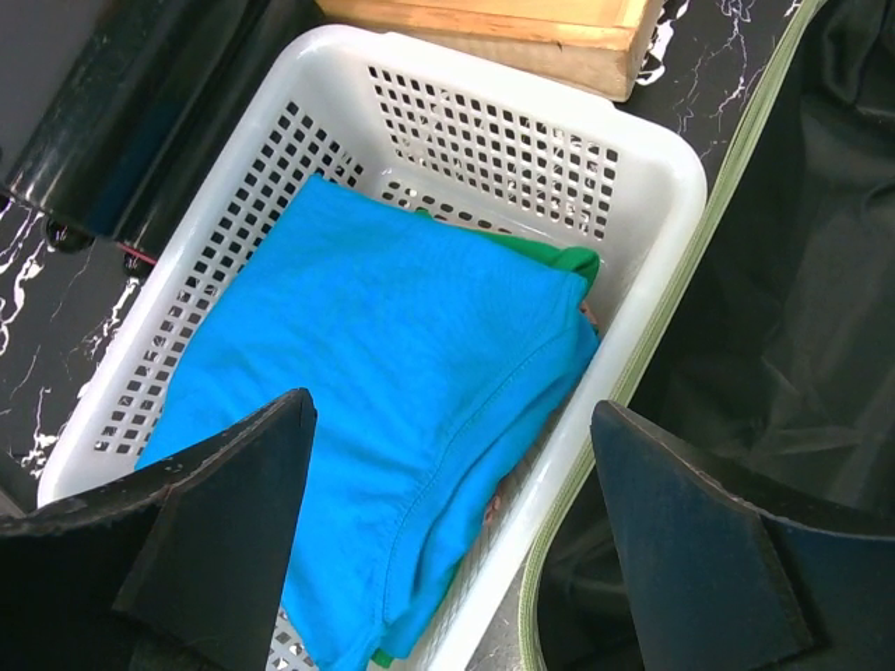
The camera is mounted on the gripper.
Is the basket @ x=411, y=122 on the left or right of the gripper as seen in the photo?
Left.

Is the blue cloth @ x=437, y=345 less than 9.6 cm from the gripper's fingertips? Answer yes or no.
No.

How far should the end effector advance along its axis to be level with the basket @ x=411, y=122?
25.1 cm.

